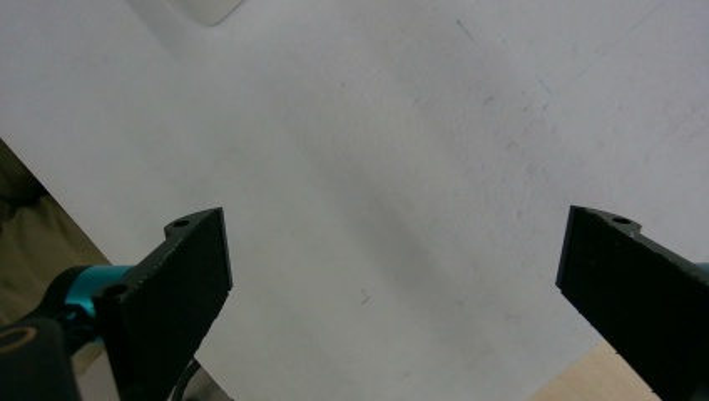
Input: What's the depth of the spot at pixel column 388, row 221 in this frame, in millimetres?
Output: Around 200 mm.
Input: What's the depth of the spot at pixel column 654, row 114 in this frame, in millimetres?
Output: Around 191 mm.
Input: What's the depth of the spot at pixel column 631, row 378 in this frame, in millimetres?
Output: Around 198 mm.
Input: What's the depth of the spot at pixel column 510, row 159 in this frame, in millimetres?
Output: Around 196 mm.
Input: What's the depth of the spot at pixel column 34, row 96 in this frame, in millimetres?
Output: Around 207 mm.
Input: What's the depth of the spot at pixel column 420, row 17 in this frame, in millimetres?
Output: Around 195 mm.
